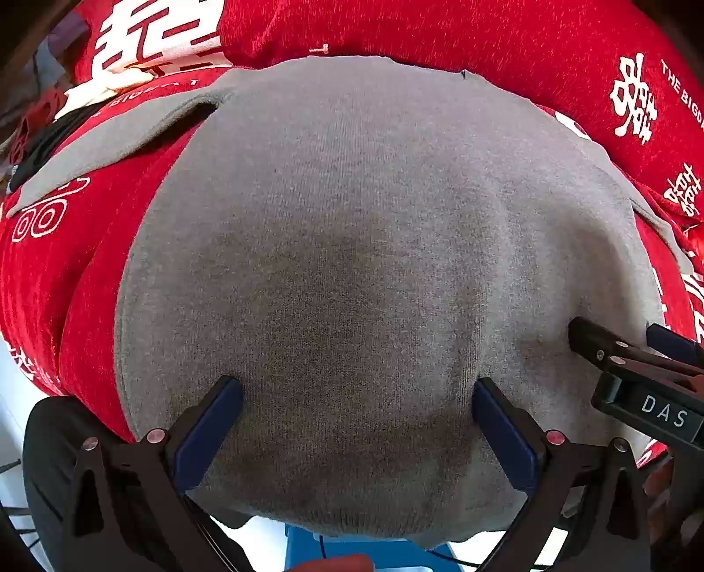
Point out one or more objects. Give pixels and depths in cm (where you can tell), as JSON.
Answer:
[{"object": "grey knit garment", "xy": [352, 219], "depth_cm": 12.6}, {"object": "sleeve", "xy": [110, 141]}]

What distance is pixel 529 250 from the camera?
128mm

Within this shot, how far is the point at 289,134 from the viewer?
0.151 metres

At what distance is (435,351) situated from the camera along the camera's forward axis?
10.8cm

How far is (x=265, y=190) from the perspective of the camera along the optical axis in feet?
0.431

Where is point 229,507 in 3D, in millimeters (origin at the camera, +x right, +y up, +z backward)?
(-57, -95, -88)

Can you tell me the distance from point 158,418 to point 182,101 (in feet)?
0.861

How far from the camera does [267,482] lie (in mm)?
91

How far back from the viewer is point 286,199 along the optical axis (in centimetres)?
13.0

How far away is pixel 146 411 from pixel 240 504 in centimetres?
6.2

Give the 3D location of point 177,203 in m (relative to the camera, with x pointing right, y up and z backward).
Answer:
(-0.104, 0.056, -0.127)

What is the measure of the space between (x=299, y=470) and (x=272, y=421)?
23 millimetres

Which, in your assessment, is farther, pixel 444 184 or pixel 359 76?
pixel 359 76

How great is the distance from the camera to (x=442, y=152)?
0.153m

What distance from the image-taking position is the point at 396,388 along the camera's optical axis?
103 mm

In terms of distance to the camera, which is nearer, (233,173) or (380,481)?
(380,481)

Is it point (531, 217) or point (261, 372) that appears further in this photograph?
point (531, 217)

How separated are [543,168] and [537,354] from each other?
16.0 centimetres
